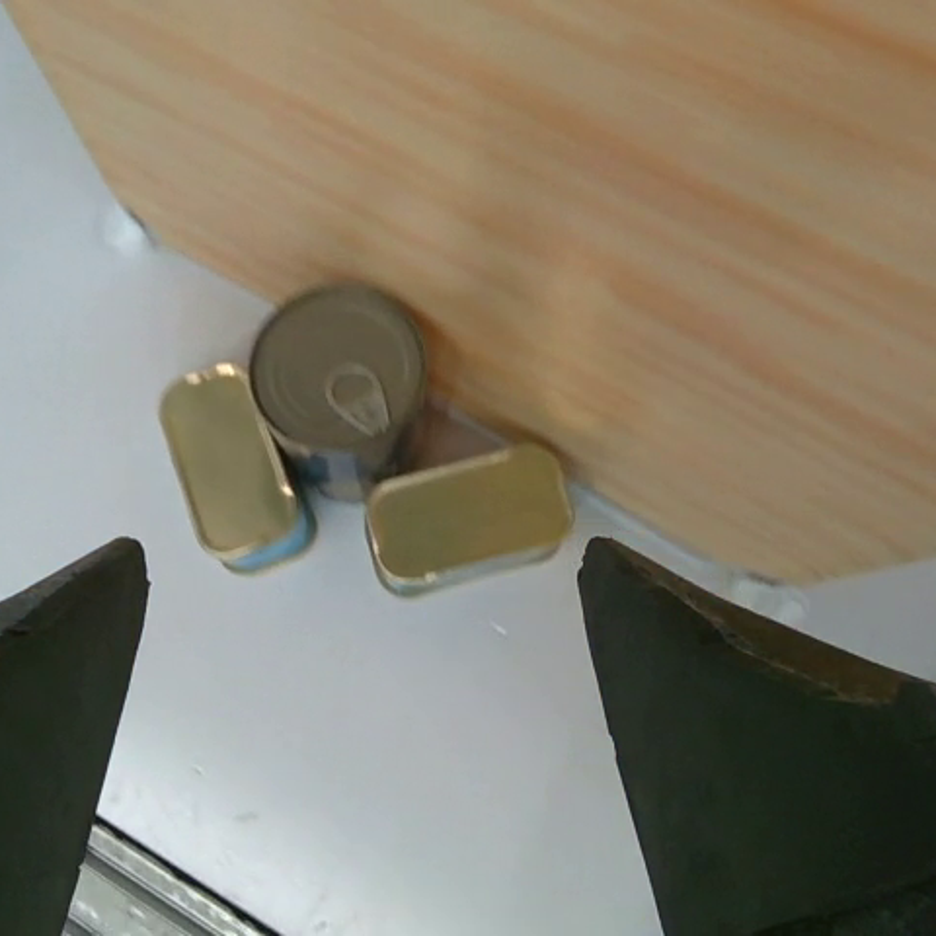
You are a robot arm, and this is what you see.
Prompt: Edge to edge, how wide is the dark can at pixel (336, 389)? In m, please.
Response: 0.072 m, roughly.

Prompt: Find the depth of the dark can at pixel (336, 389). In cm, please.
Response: Estimated at 31.8 cm.

